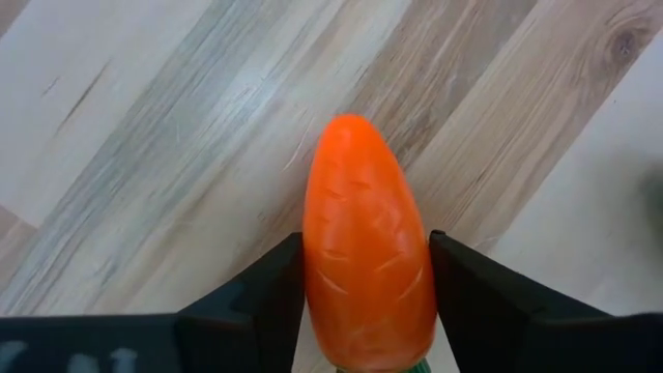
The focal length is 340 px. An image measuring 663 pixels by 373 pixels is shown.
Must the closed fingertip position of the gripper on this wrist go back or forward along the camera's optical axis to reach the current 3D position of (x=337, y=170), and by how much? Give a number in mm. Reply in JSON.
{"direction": "back", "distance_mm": 17}

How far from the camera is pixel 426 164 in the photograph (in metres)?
0.122

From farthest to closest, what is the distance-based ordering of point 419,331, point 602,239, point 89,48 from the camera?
point 602,239 > point 89,48 > point 419,331

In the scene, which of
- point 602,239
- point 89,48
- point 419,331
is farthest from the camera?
point 602,239

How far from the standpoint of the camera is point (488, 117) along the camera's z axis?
123mm

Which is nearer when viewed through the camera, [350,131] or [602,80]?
[350,131]

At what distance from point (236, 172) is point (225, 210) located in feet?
0.046

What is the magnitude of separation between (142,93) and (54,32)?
0.109 feet

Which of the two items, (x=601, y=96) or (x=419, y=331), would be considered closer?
(x=419, y=331)

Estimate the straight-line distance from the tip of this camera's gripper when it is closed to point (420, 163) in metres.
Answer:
0.038

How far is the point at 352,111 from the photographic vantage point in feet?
0.390

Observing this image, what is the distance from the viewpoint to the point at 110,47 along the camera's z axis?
0.111 meters

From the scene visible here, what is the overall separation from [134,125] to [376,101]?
3.30 inches

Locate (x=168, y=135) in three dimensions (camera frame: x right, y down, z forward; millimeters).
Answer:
(-57, -19, 114)

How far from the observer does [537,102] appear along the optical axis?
12.5 cm

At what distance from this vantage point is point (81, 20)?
0.359 ft

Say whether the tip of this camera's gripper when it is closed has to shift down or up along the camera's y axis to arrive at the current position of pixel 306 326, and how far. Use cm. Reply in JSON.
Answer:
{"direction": "down", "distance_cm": 3.1}

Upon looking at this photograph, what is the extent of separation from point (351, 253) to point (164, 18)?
9.9cm

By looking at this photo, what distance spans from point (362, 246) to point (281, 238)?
0.042 metres

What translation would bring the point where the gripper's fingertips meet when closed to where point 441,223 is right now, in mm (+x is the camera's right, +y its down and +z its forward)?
(30, -7, 15)

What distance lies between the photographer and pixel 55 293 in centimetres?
11.4

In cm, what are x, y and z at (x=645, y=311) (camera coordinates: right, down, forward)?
(12.5, 4.9, 13.4)

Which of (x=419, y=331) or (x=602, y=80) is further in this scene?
(x=602, y=80)

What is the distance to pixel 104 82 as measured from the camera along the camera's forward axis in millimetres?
111

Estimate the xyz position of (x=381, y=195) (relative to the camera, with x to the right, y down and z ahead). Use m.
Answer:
(0.013, 0.001, 0.090)

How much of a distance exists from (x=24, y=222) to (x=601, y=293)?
213 millimetres

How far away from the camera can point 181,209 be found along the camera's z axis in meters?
0.116
